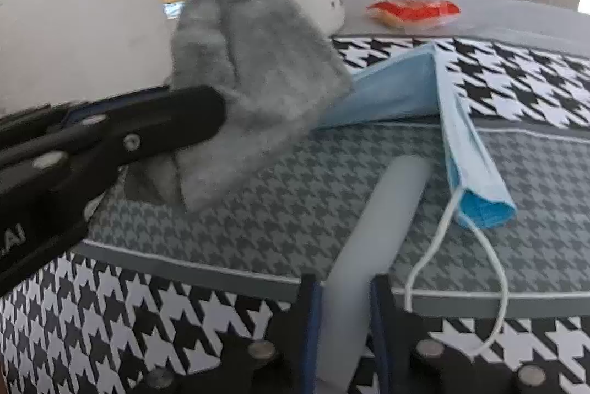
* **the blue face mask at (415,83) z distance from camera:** 5.9 inches
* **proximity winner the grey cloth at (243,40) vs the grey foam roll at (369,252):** the grey cloth
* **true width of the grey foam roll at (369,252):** 0.7 inches
